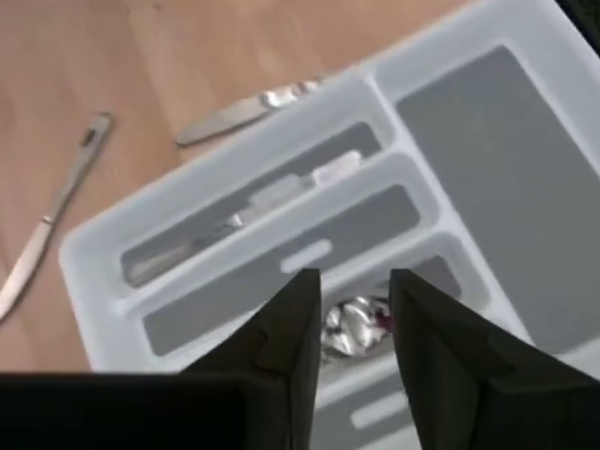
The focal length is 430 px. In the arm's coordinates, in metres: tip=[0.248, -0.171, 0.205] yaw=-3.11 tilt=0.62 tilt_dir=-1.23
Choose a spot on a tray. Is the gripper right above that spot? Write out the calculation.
Tray: at (526, 157)
Where the gripper would land: (388, 304)
Offset right in the image ≈ 0.099 m
Offset up in the image ≈ 0.100 m
Image right, in the arm's axes = (cos(yaw), sin(yaw)) = (cos(-3.11), sin(-3.11)) = (-1.000, -0.032)
Image up, in the arm's axes = (-sin(yaw), cos(yaw)) = (0.032, -1.000)
Move = offset right · image right + offset up · image up = 0.099 · (-1.000, -0.032) + 0.100 · (0.032, -1.000) = (-0.096, -0.103) m
New position = tip + move = (0.248, -0.171) + (-0.096, -0.103) = (0.152, -0.274) m
Length of the move = √((-0.096)² + (-0.103)²) = 0.141 m
Lined up (within 0.02 m)? 0.141 ≥ 0.02, so no
